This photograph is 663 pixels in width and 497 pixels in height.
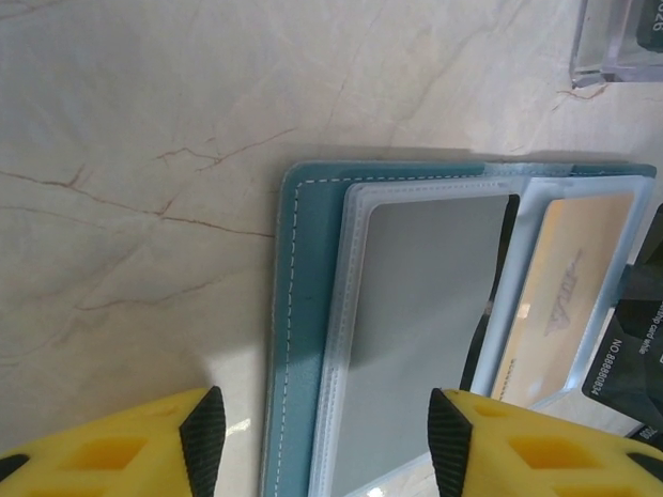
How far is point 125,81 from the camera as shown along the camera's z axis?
6.5cm

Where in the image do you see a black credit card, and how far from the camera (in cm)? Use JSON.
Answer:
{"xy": [633, 353], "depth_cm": 16.9}

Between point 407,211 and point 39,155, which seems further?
point 407,211

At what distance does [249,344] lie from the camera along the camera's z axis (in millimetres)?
95

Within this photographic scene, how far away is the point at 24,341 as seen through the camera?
0.228 ft

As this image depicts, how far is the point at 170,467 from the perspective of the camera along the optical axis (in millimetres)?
62

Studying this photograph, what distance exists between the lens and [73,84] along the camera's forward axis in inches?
2.41

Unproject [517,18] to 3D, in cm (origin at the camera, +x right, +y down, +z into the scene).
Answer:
(4.6, -5.7, 10.4)

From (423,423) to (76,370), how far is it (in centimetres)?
9.8

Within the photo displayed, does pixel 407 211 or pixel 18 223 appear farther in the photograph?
pixel 407 211

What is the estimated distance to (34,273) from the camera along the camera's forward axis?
67mm

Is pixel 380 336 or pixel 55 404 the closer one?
pixel 55 404

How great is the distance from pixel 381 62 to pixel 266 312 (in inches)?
2.34

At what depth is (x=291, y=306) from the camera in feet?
0.301

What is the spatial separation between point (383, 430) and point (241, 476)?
41 millimetres

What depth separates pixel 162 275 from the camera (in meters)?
0.079

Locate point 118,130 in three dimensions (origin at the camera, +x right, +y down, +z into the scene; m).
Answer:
(-0.034, -0.019, 0.066)
